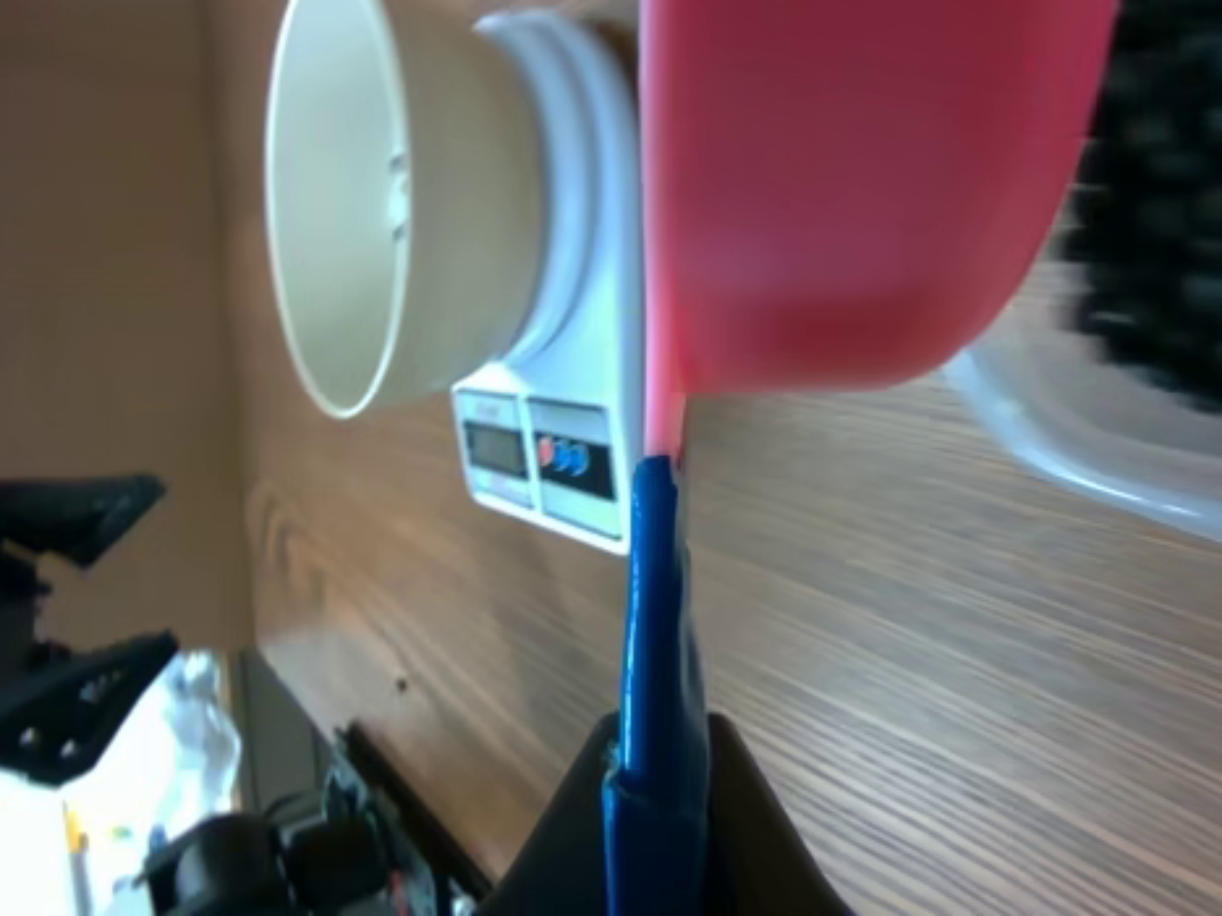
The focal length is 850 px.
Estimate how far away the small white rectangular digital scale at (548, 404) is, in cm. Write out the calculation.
Physical size ≈ 21.0 cm
Opposite edges: (540, 524), (572, 25)
Size in pixels = √((572 - 540)² + (524 - 25)²) = 500 px
Depth = focal length × physical size / size in pixels = 850 × 21.0 / 500 = 35.7 cm
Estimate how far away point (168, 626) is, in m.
1.010
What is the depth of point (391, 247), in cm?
40.1
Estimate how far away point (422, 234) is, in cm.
26.6
